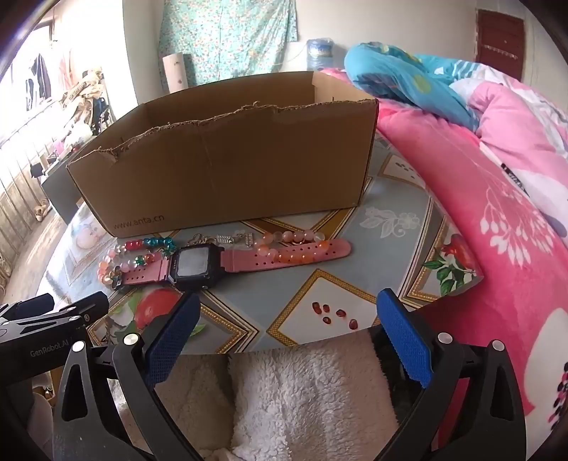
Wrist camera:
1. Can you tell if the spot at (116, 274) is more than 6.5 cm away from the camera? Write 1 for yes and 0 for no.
1
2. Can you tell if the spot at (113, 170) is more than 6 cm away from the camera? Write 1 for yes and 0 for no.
1
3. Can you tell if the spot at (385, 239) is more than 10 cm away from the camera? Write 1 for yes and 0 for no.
1
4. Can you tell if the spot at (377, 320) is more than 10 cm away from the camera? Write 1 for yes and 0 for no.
1
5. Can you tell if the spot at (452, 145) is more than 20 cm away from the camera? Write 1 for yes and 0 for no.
1
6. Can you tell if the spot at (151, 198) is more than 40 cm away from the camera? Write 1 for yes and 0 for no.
0
